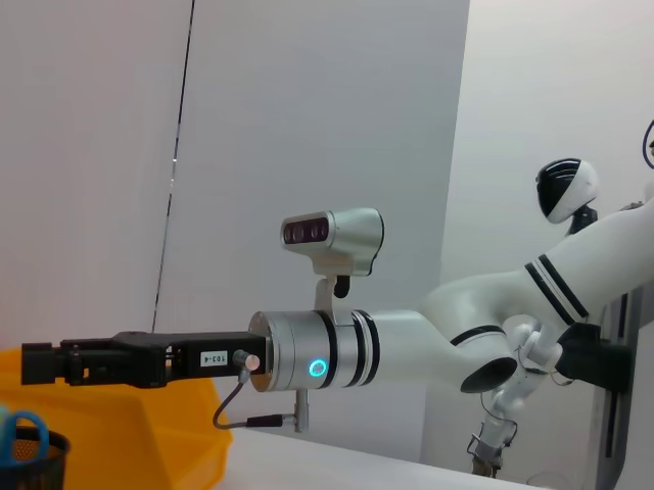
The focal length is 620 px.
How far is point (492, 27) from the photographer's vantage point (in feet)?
7.907

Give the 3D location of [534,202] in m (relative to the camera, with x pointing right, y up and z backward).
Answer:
(0.809, 0.169, -2.362)

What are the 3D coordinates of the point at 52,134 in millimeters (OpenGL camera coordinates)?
(-285, 121, -669)

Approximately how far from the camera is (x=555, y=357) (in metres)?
1.793

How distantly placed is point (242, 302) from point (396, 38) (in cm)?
43.6

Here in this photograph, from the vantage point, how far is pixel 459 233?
240.9cm

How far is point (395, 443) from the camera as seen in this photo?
2.779 feet

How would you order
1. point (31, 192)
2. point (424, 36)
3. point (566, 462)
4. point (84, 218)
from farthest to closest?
point (566, 462) → point (424, 36) → point (84, 218) → point (31, 192)

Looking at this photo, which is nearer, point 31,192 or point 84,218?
point 31,192

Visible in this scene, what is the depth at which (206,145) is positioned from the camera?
92.2cm

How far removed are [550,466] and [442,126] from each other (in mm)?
1842

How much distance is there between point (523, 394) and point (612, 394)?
0.950 feet

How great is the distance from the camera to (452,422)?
7.844 ft

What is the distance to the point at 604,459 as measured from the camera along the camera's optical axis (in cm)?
189.1

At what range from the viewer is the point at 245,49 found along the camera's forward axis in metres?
0.921

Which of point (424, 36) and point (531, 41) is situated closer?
point (424, 36)

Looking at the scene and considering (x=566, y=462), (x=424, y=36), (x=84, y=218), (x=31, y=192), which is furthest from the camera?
(x=566, y=462)

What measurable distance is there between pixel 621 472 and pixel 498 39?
1.576 meters

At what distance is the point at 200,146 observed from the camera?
0.923 m

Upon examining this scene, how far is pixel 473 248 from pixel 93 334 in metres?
1.838

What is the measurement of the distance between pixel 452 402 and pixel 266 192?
1.739m

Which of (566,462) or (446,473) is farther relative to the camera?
(566,462)

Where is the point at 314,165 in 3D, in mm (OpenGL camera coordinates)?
(-9, 117, -892)
